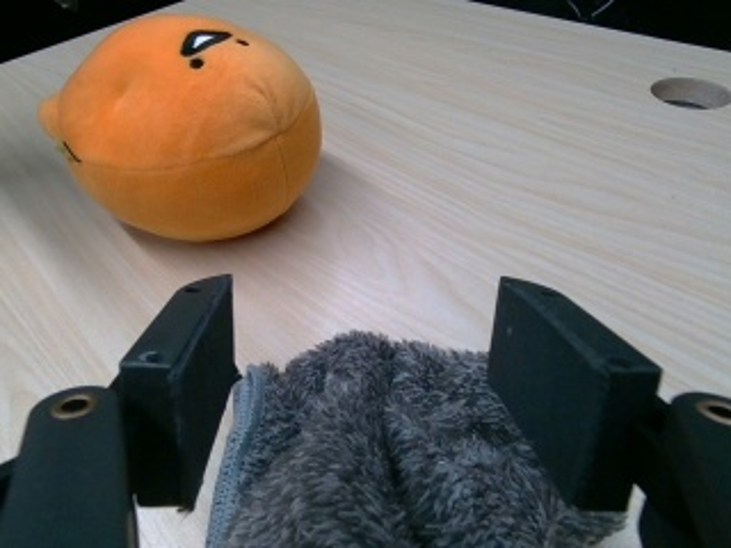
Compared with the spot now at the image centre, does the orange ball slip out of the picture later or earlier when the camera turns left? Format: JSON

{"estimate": "later"}

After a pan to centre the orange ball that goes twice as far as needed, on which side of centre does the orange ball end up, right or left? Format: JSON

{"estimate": "right"}

